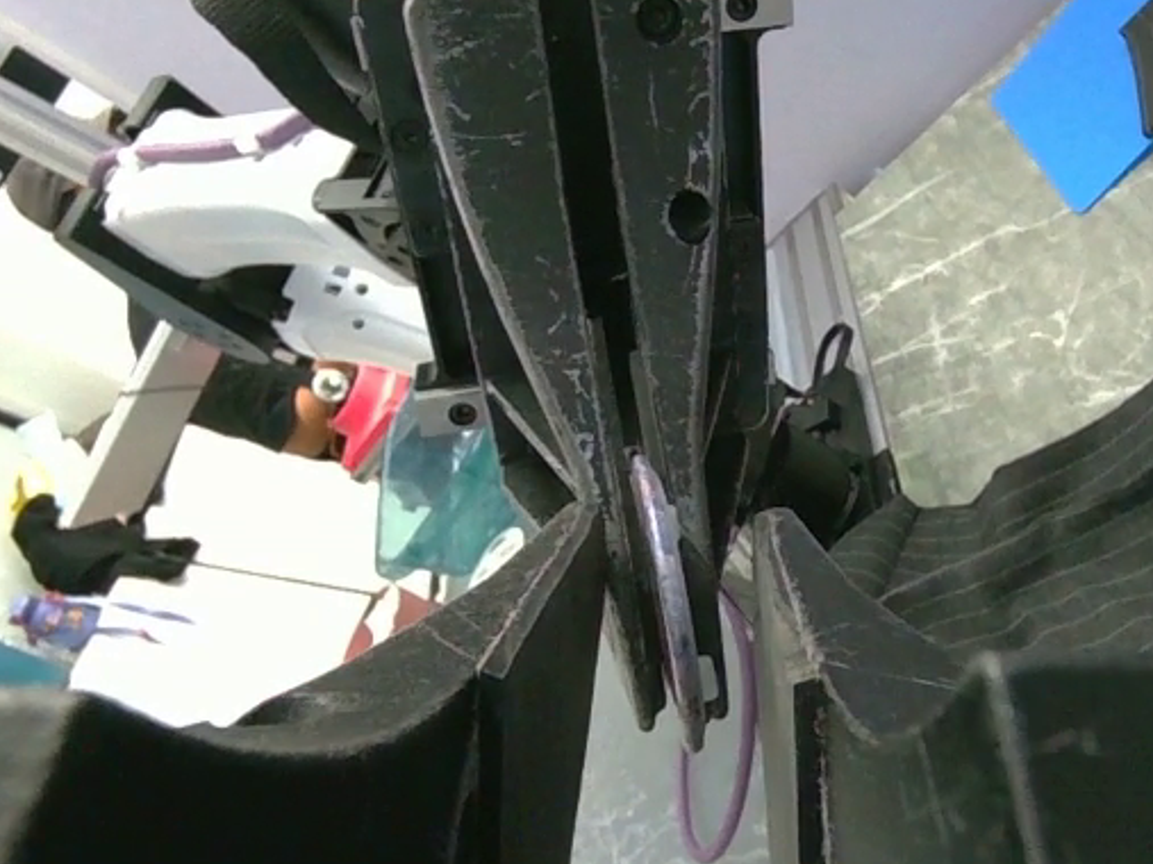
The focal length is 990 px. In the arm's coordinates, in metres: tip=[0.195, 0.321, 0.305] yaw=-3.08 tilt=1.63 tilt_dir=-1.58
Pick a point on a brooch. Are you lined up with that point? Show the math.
Brooch: pixel (658, 585)
Spot straight below the gripper: (685, 529)
Error right in the image ≈ -0.008 m
Error up in the image ≈ -0.005 m
Image right, in the arm's axes = (cos(yaw), sin(yaw)) = (cos(-3.08), sin(-3.08)) = (-0.998, -0.062)
Image up, in the arm's axes = (-sin(yaw), cos(yaw)) = (0.062, -0.998)
Move = error right × image right + error up × image up = -0.008 × (-0.998, -0.062) + (-0.005) × (0.062, -0.998) = (0.008, 0.005) m
New position = tip + move = (0.195, 0.321) + (0.008, 0.005) = (0.203, 0.326) m
Distance to move = √(0.008² + 0.005²) = 0.009 m
Lined up (within 0.02 m)? 0.009 < 0.02, so yes
